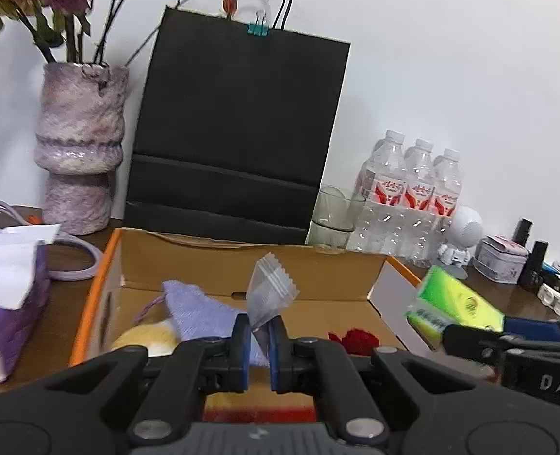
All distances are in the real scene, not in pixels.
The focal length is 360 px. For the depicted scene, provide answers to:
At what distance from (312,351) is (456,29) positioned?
2.288 feet

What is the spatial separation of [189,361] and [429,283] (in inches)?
7.00

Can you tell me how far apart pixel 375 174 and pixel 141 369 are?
21.67 inches

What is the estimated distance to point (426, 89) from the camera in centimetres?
58.9

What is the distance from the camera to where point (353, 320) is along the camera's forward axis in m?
0.425

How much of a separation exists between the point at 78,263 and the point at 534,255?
0.864m

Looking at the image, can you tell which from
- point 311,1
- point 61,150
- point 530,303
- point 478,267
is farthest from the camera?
point 478,267

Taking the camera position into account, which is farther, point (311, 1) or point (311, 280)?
point (311, 1)

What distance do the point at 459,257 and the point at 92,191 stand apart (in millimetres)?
668

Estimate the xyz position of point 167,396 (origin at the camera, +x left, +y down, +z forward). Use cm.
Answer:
(2.3, 3.5, 6.7)

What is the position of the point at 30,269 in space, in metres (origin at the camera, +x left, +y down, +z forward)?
(0.198, 0.033, 0.237)

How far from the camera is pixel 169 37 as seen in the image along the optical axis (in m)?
0.402

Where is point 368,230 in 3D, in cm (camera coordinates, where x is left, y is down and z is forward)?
(-15.4, 0.5, 62.0)

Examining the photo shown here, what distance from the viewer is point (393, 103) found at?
0.590 meters

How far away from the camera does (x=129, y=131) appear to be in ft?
1.683

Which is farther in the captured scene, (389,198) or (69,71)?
(389,198)

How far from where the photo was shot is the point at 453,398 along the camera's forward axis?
0.064 m

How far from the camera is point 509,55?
0.587m

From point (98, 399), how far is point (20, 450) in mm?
22

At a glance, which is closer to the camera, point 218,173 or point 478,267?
point 218,173

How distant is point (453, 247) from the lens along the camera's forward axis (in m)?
0.664

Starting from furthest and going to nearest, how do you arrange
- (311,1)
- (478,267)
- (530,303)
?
(478,267)
(530,303)
(311,1)

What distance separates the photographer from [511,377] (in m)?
0.128
